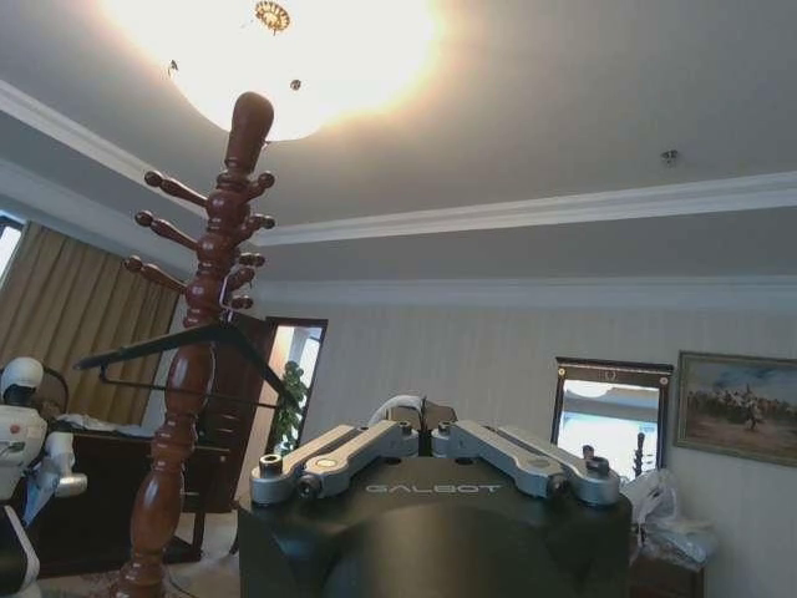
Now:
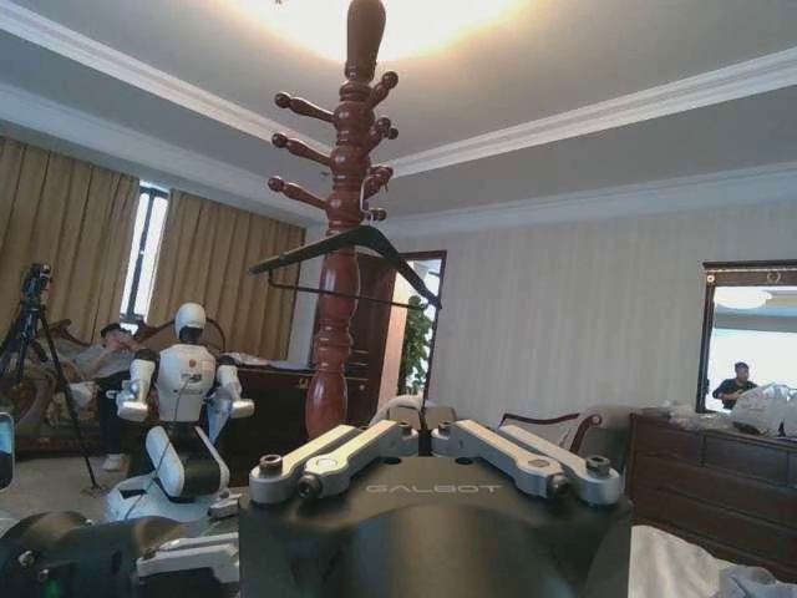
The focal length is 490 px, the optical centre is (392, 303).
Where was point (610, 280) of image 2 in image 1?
[478, 365]
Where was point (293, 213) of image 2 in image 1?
[170, 264]
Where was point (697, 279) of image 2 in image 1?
[551, 371]
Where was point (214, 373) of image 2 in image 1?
[43, 440]
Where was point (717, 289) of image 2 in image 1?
[567, 381]
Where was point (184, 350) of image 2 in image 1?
[7, 413]
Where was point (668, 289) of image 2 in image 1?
[526, 378]
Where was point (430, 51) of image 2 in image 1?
[326, 135]
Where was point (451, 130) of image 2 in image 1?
[342, 207]
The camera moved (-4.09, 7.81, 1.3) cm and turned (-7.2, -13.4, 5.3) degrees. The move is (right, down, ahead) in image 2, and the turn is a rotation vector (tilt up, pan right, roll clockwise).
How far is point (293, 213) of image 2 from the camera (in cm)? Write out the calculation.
Match in image 1: (170, 264)
Lens distortion: small
With the camera's turn undone = (170, 264) rotated by (7.2, 13.4, -5.3) degrees = (290, 221)
Shift in y = 221 − 213 = 8 px, too small to triangulate
Depth ≈ 501.9 cm
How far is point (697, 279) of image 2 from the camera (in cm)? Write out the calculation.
Match in image 1: (551, 371)
Lens distortion: small
With the camera's turn undone = (551, 371) rotated by (7.2, 13.4, -5.3) degrees = (692, 291)
Shift in y = 291 − 279 = 12 px
Pixels from centre = 291 − 303 = -12 px
Depth = (focal length × move down − pixels from centre × move ahead) / shift = (490 × 7.81 − (-12) × 1.3) / 12 = (3826.9 − (-15.6)) / 12 = 3842.5 / 12 = 320.2 cm
